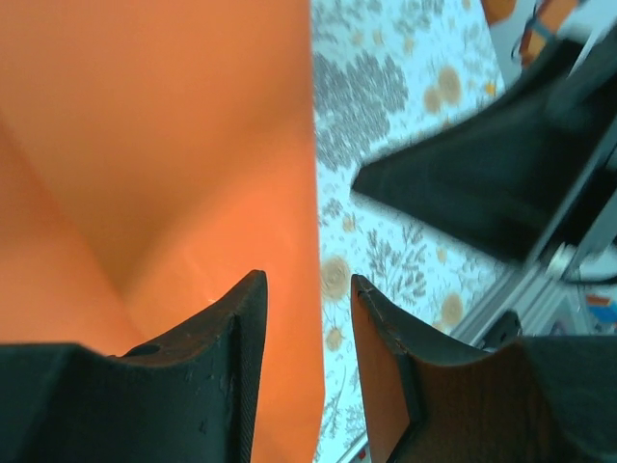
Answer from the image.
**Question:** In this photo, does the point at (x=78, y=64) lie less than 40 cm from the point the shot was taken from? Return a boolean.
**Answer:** true

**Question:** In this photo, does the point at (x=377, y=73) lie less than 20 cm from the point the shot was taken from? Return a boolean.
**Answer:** false

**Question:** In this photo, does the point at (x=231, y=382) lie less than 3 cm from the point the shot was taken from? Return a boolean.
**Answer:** false

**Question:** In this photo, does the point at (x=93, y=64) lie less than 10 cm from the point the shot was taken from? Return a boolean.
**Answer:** false

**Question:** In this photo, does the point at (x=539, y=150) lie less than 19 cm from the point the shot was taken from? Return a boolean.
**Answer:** true

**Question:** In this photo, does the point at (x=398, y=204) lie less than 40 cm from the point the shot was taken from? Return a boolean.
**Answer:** true

